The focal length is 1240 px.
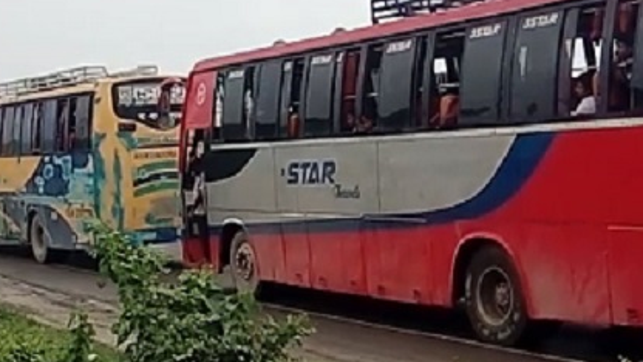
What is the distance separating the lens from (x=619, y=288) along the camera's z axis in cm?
996

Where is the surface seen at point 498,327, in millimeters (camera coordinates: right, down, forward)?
(1636, 1353, 11521)

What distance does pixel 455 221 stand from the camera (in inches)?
466

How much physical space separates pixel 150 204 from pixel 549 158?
33.8ft

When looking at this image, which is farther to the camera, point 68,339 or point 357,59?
point 357,59

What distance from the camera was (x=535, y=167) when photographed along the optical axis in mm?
10810

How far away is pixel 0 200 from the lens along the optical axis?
25.2m

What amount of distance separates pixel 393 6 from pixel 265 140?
8.57ft

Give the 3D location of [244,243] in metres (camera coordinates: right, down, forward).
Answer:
(-0.99, 0.81, 16.02)

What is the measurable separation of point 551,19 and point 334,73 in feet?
11.6

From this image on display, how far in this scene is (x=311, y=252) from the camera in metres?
14.4

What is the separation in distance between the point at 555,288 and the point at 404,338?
2.49 meters

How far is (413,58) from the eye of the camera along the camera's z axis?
12499 mm

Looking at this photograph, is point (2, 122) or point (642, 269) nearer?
point (642, 269)

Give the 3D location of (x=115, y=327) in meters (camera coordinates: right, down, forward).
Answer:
(-1.39, 0.98, 8.27)

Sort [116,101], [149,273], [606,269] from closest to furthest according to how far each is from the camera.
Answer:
[149,273], [606,269], [116,101]

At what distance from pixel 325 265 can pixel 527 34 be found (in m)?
4.28

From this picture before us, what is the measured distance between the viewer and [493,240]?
37.3 ft

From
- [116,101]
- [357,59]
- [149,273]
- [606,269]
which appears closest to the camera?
[149,273]

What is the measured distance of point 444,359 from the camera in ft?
36.8

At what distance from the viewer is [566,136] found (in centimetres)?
1043

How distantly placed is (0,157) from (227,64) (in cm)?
1028

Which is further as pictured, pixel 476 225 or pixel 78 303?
pixel 78 303
